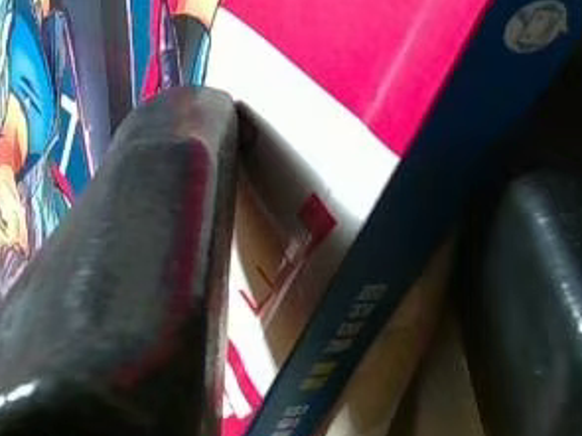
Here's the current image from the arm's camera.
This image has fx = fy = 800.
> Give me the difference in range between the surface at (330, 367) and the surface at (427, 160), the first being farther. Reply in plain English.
By about 2.4 cm.
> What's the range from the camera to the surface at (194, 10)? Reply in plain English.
About 10.9 cm from the camera.
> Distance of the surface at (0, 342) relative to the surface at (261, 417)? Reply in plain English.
Looks like 4.2 cm.
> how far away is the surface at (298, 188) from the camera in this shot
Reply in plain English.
Its depth is about 8.6 cm.
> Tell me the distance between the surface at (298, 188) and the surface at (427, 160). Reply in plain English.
The distance is about 1.9 cm.
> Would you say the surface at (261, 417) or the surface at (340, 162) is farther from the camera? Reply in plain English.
The surface at (261, 417) is the more distant one.
